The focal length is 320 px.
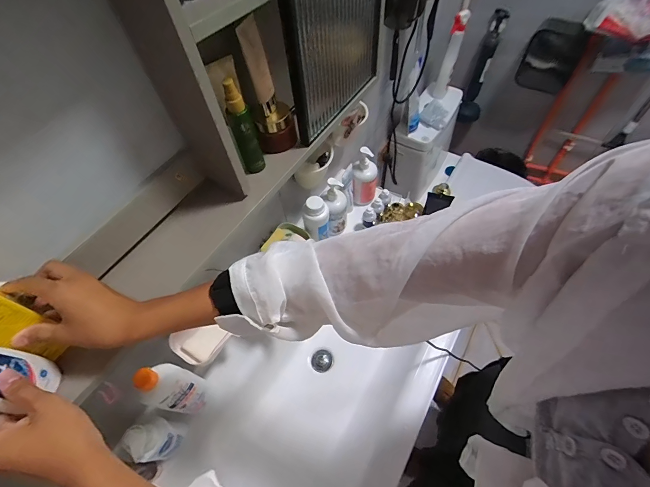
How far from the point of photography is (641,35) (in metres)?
1.10

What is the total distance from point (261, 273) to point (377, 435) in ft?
2.45

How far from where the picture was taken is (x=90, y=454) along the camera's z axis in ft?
0.93

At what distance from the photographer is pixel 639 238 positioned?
167mm

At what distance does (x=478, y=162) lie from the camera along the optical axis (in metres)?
1.50

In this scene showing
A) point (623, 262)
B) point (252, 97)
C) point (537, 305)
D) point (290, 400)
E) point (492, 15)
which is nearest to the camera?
point (623, 262)

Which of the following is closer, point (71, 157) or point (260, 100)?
point (71, 157)

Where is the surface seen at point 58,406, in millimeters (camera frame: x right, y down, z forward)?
(-246, 150, 294)

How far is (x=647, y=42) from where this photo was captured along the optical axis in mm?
1104

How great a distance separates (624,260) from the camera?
0.17 meters

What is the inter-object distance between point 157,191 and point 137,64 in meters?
0.17

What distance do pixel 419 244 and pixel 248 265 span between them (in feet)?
0.55

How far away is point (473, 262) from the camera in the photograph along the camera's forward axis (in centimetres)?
24.7

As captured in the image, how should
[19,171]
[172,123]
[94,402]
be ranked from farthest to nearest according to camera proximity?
[94,402]
[172,123]
[19,171]

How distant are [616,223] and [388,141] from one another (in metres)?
1.11

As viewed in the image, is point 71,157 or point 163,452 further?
point 163,452

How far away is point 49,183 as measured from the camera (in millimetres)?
375

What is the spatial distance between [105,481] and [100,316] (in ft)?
0.48

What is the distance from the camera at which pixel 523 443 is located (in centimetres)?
42.8

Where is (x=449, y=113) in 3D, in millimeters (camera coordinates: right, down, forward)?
(506, -528, 1296)

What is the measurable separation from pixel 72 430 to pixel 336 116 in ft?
1.88

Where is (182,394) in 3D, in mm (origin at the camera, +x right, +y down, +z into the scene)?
(-259, 275, 582)

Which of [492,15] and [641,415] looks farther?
[492,15]
